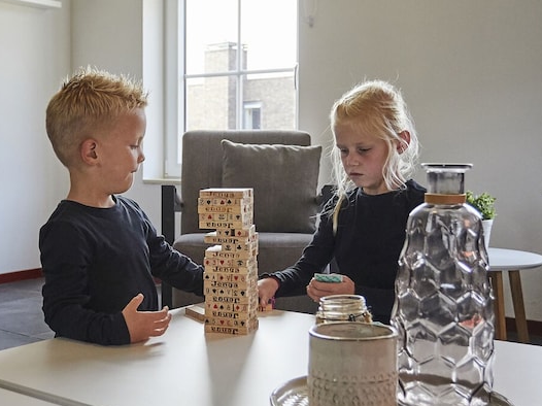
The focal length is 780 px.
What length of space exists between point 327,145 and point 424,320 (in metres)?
3.14

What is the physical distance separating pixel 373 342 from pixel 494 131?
304cm

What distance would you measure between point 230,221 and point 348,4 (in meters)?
3.00

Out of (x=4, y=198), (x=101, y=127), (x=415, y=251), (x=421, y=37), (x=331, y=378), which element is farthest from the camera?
(x=4, y=198)

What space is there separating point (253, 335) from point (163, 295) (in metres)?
2.03

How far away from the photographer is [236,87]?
471 cm

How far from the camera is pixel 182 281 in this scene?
58.2 inches

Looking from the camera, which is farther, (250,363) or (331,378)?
(250,363)

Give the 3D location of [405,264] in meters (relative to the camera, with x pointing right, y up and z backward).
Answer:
(0.15, -0.07, -0.93)

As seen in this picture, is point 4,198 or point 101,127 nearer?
point 101,127

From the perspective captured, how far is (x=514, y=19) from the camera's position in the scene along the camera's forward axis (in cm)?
354

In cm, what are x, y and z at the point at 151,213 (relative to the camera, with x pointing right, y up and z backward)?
(-77, -7, -492)

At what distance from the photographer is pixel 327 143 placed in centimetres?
404

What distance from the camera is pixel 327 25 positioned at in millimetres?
4061

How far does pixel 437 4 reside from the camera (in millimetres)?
3722

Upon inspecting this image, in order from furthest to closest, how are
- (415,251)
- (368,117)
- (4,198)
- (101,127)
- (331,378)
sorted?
(4,198) → (368,117) → (101,127) → (415,251) → (331,378)

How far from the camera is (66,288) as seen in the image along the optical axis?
121 centimetres

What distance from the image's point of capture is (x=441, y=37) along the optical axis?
372 cm

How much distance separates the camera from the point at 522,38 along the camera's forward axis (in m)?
3.52

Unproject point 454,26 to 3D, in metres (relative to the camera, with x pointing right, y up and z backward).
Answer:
(0.83, 0.81, -3.68)

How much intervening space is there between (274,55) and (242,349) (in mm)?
3566

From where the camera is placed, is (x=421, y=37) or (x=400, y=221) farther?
(x=421, y=37)

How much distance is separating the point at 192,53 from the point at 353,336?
434cm
